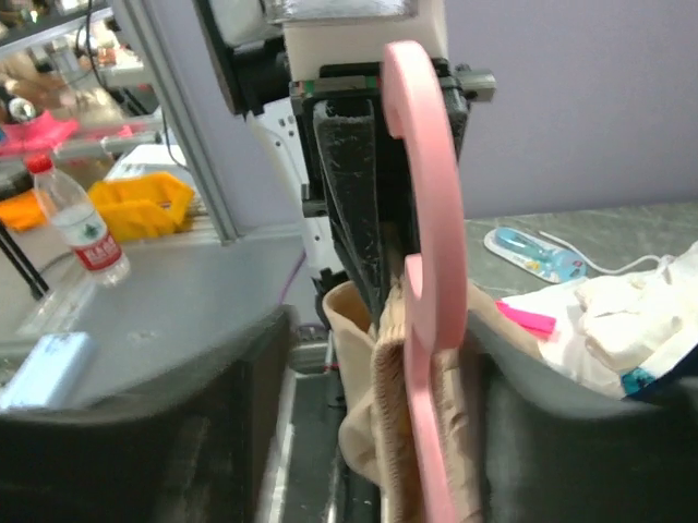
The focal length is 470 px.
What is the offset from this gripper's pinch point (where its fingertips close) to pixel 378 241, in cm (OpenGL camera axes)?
(0.5, 2.7, -5.2)

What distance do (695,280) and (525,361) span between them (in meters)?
0.54

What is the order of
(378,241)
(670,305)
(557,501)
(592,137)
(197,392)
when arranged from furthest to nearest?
(592,137), (670,305), (378,241), (197,392), (557,501)

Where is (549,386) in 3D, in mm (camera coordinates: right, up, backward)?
(35, -22, -79)

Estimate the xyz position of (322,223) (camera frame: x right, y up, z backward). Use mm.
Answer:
(-27, 40, -512)

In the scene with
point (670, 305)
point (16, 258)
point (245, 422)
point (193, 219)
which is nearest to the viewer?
point (245, 422)

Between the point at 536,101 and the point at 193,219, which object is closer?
the point at 536,101

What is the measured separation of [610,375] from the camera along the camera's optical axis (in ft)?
1.61

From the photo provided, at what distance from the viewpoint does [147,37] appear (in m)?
0.65

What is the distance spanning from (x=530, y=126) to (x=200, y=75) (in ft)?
1.66

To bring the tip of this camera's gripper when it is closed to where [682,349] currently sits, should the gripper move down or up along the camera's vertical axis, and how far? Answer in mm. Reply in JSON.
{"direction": "down", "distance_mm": 71}

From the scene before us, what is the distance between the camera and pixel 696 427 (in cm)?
3.4

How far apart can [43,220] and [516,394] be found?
116.72 inches

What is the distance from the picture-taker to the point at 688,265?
52.4cm

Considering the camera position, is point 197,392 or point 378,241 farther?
point 378,241

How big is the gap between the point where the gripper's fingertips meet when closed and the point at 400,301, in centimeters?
5.0

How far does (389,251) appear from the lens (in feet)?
0.67

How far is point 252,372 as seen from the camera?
107mm

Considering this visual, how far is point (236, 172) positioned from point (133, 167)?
46.9 cm

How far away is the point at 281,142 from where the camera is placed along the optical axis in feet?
1.67

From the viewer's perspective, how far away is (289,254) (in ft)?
2.68

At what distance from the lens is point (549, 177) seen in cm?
77.8

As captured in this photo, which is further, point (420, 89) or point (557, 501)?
point (420, 89)

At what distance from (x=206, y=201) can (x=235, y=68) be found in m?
0.35

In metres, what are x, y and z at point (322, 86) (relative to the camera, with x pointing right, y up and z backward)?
(-0.009, 0.064, -0.174)

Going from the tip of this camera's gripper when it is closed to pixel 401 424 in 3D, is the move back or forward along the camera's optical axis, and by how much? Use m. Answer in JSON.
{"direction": "forward", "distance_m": 0.041}

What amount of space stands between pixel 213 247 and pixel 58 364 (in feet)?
0.97
